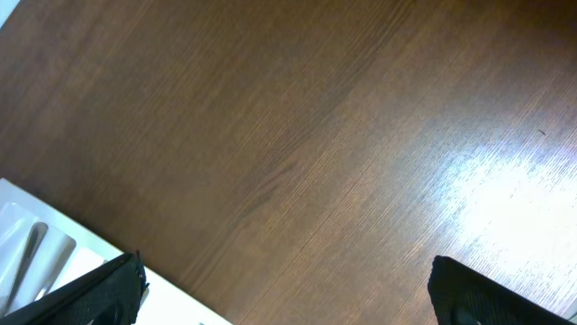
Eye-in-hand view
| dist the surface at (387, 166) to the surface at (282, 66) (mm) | 182 |
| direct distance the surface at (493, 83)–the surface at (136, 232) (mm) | 489 |
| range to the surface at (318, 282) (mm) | 384 |
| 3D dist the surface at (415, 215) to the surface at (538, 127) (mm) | 186 |
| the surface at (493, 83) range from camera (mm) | 372 |
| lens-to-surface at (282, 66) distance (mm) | 379 |
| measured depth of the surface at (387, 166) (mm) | 378 |
